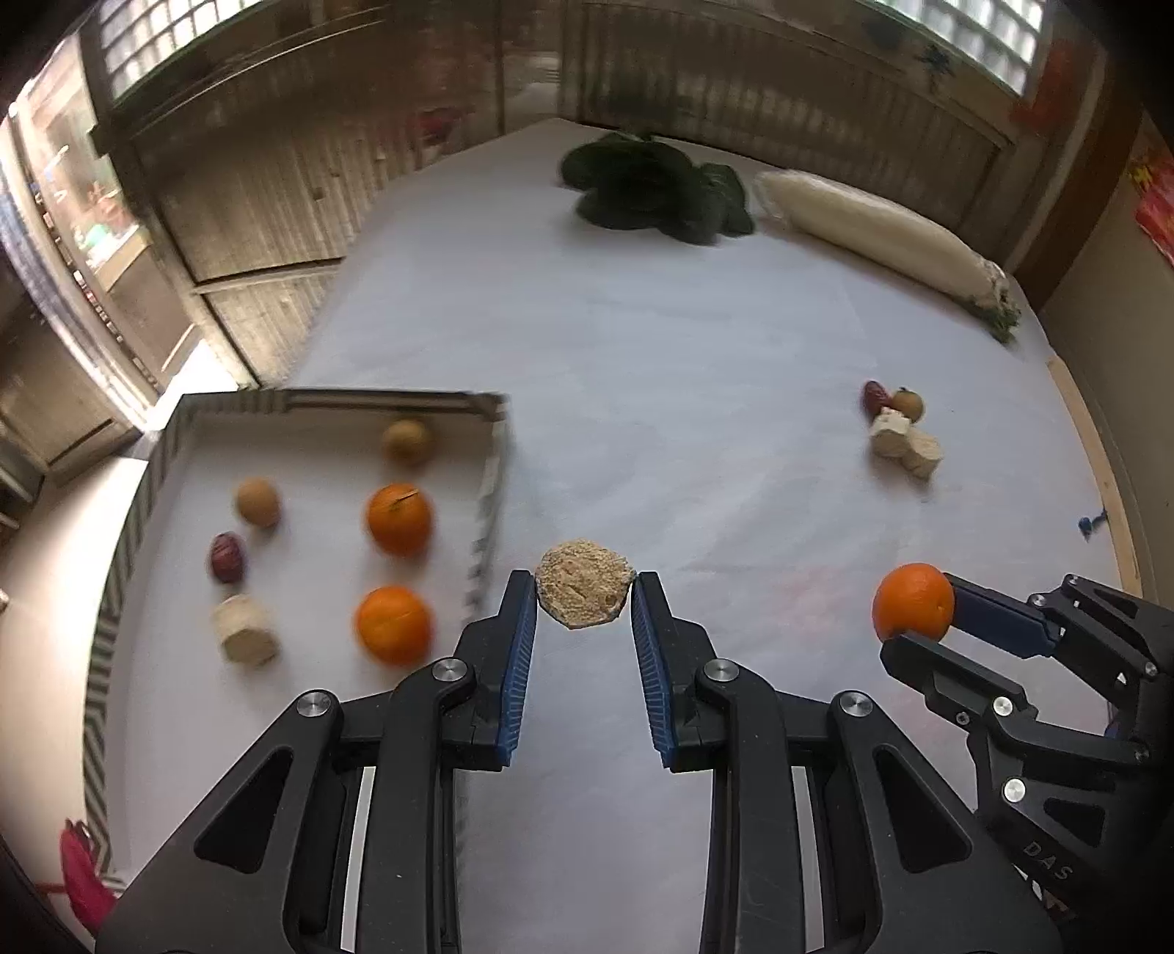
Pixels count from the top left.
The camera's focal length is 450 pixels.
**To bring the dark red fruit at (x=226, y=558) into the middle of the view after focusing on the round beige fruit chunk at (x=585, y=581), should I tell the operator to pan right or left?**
Left

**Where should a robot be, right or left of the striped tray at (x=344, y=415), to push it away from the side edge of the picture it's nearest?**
Left

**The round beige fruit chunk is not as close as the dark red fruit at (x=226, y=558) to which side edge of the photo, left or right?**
Left

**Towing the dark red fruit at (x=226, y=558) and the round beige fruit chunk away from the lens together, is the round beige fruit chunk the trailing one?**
Yes

